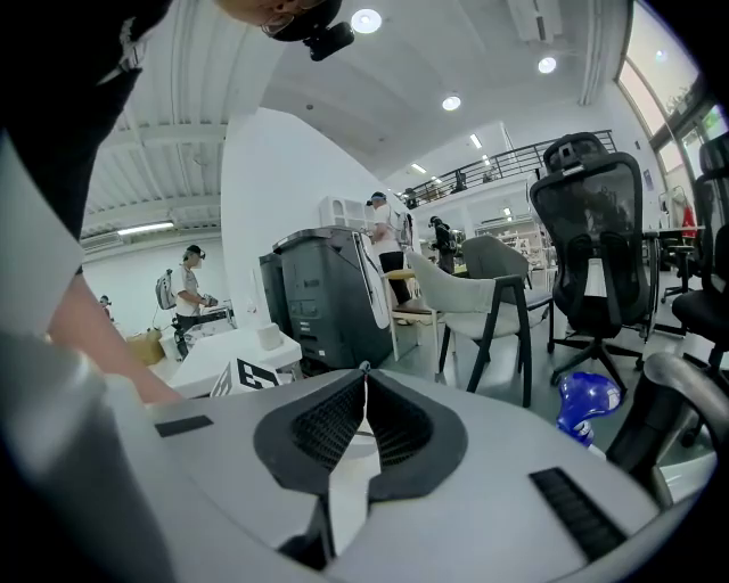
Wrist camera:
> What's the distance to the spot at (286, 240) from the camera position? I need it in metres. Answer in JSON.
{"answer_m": 1.011}
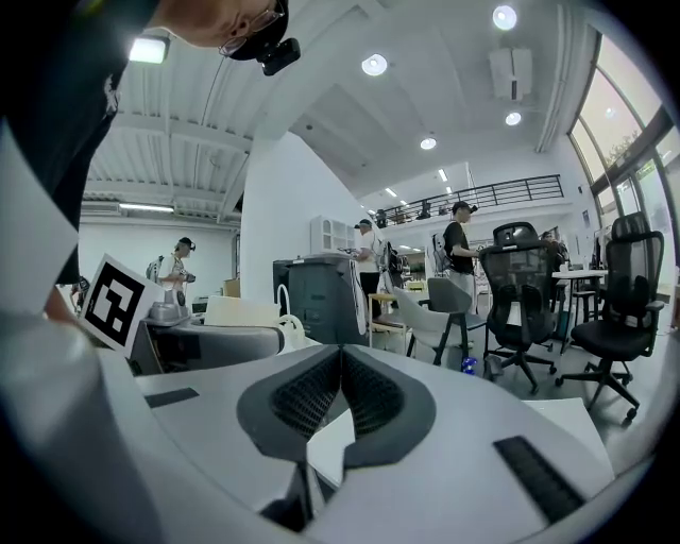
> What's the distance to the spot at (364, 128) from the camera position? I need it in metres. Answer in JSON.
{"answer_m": 4.372}
